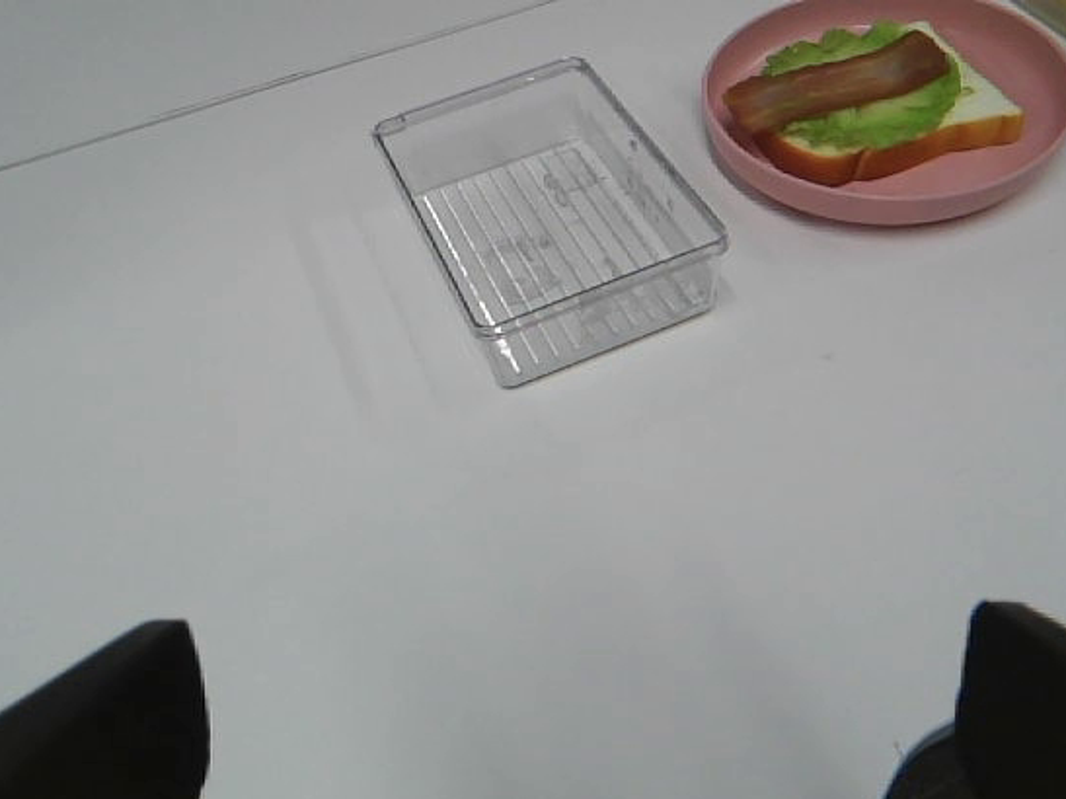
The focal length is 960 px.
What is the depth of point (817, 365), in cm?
47.3
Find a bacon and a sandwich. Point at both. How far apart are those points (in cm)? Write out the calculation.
Bacon: at (764, 102), depth ≈ 55.4 cm
Sandwich: at (842, 108), depth ≈ 54.9 cm
Difference across the image ≈ 4.4 cm
Depth difference = 55.4 - 54.9 = 0.5 cm
Straight-line distance = √(difference across the image² + depth difference²) = √(4.4² + 0.5²) = 4.4 cm
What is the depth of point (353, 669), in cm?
39.4
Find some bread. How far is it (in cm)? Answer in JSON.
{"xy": [981, 117], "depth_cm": 54.0}
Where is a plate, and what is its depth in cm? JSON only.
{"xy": [998, 39], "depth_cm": 59.1}
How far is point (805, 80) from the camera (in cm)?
55.7
